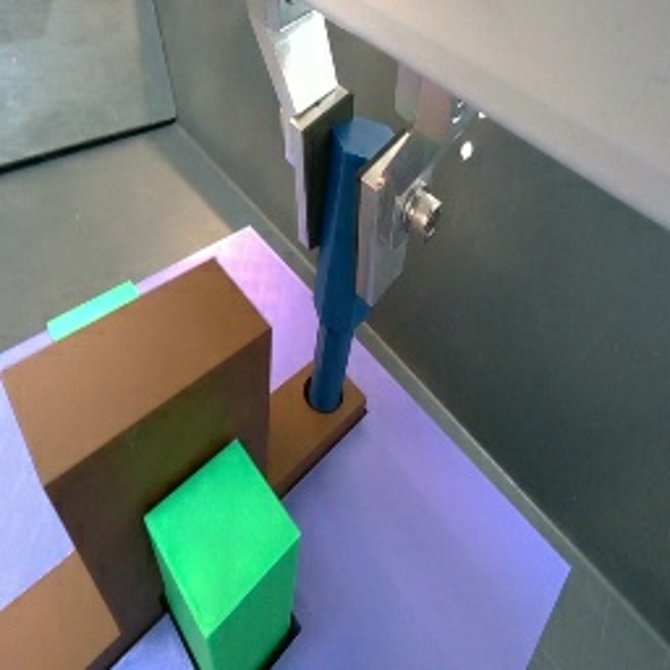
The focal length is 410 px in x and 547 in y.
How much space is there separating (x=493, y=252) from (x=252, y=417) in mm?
179

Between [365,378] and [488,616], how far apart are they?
0.097 meters

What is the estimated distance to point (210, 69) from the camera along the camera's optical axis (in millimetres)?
399

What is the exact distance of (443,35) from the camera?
0.228 ft

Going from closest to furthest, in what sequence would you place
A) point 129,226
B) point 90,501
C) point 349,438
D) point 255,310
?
point 90,501 < point 255,310 < point 349,438 < point 129,226

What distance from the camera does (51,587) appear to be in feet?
0.444

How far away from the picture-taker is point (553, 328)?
0.754 ft

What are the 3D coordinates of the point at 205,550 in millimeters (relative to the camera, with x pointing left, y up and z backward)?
(32, -42, -105)

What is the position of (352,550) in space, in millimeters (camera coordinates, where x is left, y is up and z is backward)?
(-10, -66, -165)

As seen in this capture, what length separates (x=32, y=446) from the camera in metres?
0.087

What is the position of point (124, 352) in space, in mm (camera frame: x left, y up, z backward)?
(52, -3, -103)

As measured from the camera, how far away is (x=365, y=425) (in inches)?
7.86

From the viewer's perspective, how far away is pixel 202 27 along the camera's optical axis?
397 mm

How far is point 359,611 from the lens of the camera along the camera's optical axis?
0.503ft

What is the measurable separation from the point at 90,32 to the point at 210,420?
0.438 metres

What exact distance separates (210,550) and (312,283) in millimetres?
242

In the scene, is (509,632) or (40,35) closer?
(509,632)

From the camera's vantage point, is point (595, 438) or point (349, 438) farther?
point (595, 438)

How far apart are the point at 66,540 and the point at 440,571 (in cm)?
14.6

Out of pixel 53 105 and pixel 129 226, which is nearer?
pixel 129 226

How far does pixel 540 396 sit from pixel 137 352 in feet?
0.728

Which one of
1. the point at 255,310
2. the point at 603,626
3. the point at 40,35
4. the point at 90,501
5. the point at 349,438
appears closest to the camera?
the point at 90,501

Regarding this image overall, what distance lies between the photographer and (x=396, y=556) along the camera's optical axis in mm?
166
